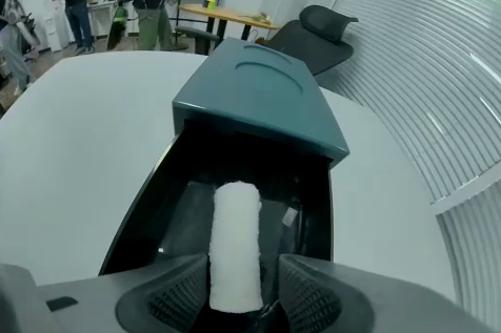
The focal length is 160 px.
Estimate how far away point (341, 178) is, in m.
0.219
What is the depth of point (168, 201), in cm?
13.1
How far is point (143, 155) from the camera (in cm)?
15.9
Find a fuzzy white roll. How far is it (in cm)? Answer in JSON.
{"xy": [233, 251], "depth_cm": 9.9}
